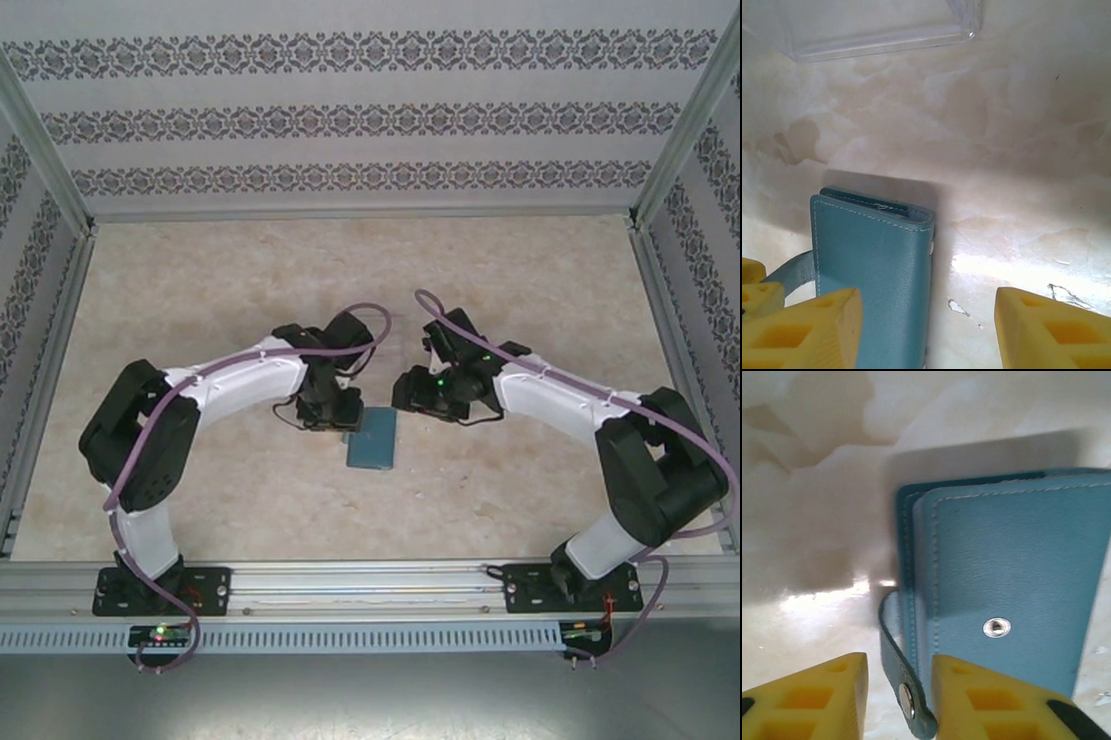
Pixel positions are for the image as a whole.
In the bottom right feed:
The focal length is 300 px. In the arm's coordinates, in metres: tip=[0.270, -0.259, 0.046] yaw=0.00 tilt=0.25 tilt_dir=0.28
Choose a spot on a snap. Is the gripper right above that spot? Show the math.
Snap: pixel (997, 626)
Where the gripper would land: (900, 668)
Error right in the picture ≈ 0.039 m
Error up in the picture ≈ 0.003 m
Picture right, in the arm's axes = (cos(yaw), sin(yaw)) = (cos(0.00), sin(0.00)) = (1.000, 0.000)
Picture up, in the arm's axes = (-sin(yaw), cos(yaw)) = (0.000, 1.000)
Move = error right * picture right + error up * picture up = 0.039 * (1.000, 0.000) + 0.003 * (0.000, 1.000) = (0.039, 0.003) m
Goal = tip + move = (0.270, -0.259) + (0.039, 0.003) = (0.309, -0.256) m
Distance to move = sqrt(0.039^2 + 0.003^2) = 0.039 m
Lined up (within 0.02 m)? 0.039 >= 0.02, so no
